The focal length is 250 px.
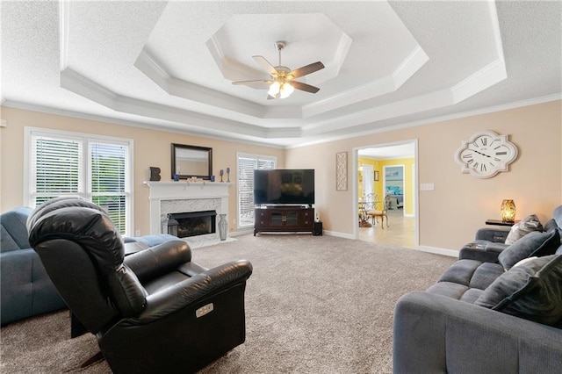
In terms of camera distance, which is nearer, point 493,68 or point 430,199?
point 493,68

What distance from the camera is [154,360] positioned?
52.8 inches

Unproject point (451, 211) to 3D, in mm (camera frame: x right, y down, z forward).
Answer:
(2948, 417, 4301)

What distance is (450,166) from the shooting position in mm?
4316

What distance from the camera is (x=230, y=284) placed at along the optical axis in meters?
1.55

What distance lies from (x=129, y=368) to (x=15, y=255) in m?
1.75

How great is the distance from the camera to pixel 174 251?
227 centimetres

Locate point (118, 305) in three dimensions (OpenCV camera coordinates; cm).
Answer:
(-81, 59, 124)

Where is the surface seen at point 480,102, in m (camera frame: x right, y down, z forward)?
(2.92, -1.24, 3.65)

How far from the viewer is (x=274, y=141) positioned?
653cm

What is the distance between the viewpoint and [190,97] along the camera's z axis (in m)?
3.91

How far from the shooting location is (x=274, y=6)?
6.91 ft

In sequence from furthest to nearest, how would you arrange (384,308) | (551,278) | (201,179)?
(201,179), (384,308), (551,278)

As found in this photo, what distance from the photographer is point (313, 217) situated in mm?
6035

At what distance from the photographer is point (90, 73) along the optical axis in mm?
3090

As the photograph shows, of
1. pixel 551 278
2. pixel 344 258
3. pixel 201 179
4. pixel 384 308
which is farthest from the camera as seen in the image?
pixel 201 179

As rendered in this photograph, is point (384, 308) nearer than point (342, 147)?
Yes

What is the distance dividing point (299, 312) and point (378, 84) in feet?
11.2

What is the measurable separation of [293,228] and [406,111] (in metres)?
3.40

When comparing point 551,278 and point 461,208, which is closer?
point 551,278

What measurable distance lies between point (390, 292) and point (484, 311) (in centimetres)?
177

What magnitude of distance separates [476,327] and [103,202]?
506cm

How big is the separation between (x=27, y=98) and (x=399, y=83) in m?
5.15
